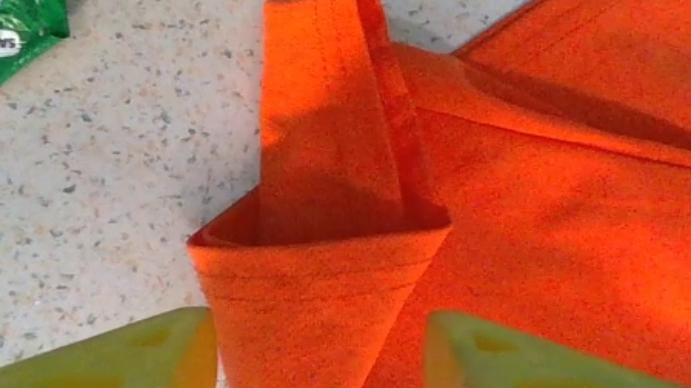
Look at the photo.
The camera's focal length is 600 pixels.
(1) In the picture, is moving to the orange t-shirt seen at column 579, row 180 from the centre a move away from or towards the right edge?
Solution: towards
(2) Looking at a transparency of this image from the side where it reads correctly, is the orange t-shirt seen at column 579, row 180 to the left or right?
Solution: right
